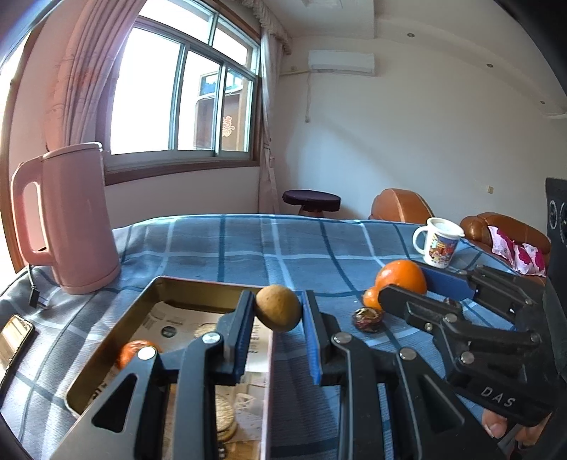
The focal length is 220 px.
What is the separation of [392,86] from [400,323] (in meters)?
2.70

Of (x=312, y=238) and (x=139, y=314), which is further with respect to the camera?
(x=312, y=238)

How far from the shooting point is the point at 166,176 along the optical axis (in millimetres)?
1189

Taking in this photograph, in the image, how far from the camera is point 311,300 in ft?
0.35

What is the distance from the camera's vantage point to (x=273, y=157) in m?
2.37

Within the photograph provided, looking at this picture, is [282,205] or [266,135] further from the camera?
[282,205]

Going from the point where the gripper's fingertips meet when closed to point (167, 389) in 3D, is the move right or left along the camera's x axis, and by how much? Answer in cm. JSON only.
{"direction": "left", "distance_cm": 4.1}

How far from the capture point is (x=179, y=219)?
41.2 centimetres

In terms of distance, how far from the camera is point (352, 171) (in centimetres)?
231.4

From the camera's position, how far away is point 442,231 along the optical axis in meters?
0.37

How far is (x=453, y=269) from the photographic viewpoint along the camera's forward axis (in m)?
0.38

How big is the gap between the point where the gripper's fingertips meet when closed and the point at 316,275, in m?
0.23

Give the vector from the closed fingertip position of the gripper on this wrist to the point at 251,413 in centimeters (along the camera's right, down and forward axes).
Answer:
(-2.1, 10.5, 0.5)

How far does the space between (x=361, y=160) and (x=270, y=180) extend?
1085 millimetres

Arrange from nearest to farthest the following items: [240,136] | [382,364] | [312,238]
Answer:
[382,364] → [312,238] → [240,136]

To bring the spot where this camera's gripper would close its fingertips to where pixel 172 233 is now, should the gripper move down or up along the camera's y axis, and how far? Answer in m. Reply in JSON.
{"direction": "up", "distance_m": 0.051}

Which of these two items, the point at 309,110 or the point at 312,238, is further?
the point at 309,110

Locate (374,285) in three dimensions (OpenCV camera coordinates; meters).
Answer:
(0.165, 0.073, 0.339)

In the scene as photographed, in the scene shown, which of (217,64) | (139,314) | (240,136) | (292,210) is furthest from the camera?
(292,210)

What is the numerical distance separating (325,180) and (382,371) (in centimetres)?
258.0

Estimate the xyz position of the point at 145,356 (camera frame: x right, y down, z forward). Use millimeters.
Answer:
(-49, 42, 61)

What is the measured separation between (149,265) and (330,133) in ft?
8.11

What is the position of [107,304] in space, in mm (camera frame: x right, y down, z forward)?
(-238, 88, 227)

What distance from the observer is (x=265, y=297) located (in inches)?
4.25

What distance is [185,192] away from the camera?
4.569 feet

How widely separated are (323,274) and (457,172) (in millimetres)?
2680

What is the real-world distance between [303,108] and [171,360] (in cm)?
275.0
